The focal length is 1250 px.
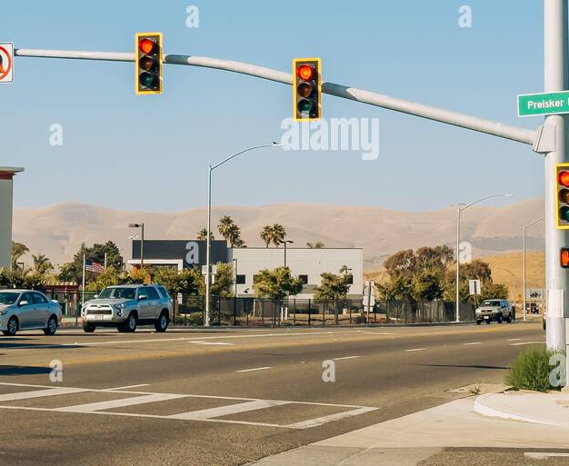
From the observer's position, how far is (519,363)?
2362cm

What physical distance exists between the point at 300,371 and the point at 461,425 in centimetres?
1030

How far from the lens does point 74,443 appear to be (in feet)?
47.3

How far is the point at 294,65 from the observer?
24.3 meters

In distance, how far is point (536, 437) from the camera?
1654cm

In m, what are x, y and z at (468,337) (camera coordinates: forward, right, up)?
(53.40, 7.88, -4.47)

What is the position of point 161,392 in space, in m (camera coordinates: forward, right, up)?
(21.39, -2.08, -2.71)

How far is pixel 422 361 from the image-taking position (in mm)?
33852

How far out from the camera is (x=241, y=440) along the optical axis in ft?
50.7

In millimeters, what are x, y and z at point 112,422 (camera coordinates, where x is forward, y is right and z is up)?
(16688, -2268, -2502)

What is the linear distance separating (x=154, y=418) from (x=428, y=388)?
885cm

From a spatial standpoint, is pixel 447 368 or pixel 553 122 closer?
pixel 553 122

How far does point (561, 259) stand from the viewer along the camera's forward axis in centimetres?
2194

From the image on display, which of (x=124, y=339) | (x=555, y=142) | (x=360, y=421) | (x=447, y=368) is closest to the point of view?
(x=360, y=421)

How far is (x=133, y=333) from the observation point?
45967mm

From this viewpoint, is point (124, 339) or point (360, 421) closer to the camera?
point (360, 421)

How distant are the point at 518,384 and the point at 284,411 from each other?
5.97 meters

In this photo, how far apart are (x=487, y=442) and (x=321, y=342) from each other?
2798 centimetres

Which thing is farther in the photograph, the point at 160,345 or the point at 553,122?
the point at 160,345

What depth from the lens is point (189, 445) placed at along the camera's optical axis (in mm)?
14735

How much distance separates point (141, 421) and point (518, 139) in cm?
967

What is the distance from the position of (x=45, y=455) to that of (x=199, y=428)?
3.42 metres

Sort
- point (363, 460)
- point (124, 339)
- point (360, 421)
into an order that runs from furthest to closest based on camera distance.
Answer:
1. point (124, 339)
2. point (360, 421)
3. point (363, 460)
